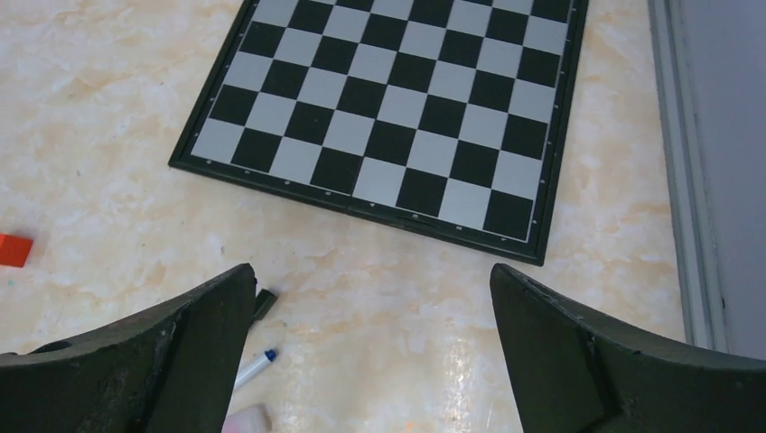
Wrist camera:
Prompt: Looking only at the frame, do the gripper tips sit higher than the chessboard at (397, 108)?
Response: No.

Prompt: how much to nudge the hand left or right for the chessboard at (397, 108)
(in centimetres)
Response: 1.7cm to the right.

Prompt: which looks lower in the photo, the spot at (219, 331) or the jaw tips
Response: The spot at (219, 331).

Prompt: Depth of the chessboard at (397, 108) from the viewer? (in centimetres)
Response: 33.7cm.

